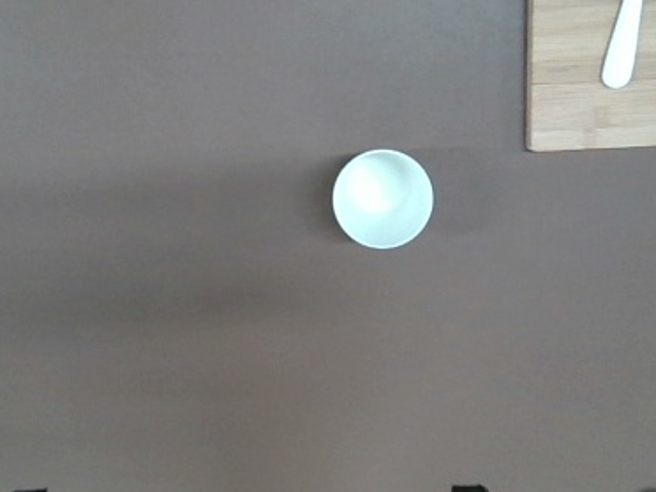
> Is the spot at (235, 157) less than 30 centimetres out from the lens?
no
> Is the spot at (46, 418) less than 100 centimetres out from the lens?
yes
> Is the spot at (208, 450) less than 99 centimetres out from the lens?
yes
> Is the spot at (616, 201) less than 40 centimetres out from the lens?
no
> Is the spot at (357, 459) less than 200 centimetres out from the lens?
yes
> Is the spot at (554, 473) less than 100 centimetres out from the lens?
yes
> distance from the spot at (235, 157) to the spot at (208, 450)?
roughly 29.1 centimetres
